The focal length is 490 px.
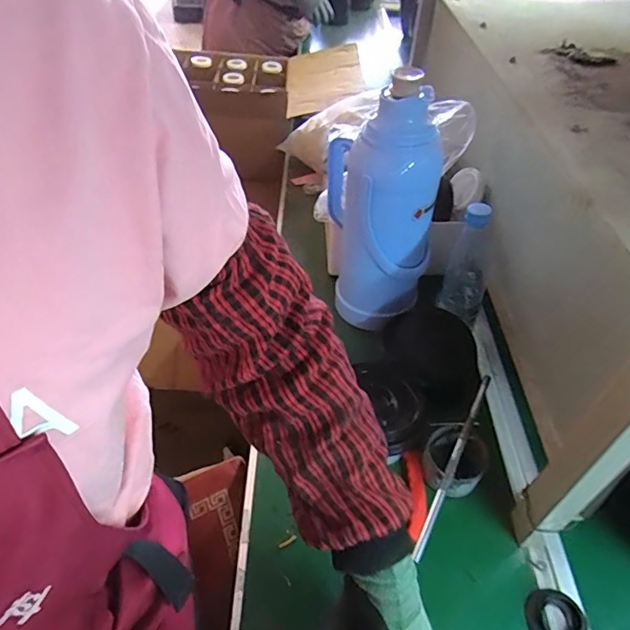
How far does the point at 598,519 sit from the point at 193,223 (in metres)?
0.62

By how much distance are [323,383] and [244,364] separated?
6.7 centimetres

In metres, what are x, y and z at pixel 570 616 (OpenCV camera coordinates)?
(0.271, 0.319, 0.515)

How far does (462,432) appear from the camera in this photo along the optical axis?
0.63 metres

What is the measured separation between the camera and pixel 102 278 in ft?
0.74

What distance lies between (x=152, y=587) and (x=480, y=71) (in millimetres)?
941

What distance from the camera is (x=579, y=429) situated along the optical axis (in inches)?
21.29

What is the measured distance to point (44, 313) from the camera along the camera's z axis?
0.21 m

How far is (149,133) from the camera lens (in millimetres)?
221

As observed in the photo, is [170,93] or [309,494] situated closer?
[170,93]

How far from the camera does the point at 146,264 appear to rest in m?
0.24

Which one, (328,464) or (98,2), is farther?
(328,464)

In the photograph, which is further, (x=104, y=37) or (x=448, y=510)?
(x=448, y=510)

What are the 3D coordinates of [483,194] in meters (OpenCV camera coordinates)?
(0.278, -0.199, 0.805)

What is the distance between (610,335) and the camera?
507mm

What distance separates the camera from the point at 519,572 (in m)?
0.55

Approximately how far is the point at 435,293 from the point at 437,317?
0.08m

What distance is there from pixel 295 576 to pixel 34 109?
1.699 feet

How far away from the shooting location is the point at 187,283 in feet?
0.93

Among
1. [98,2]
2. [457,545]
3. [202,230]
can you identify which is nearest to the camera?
[98,2]

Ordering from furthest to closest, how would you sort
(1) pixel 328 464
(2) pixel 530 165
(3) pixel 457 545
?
(2) pixel 530 165 > (3) pixel 457 545 > (1) pixel 328 464

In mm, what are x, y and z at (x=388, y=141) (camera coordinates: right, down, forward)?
(96, -225, 631)

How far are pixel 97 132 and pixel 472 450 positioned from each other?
564 mm
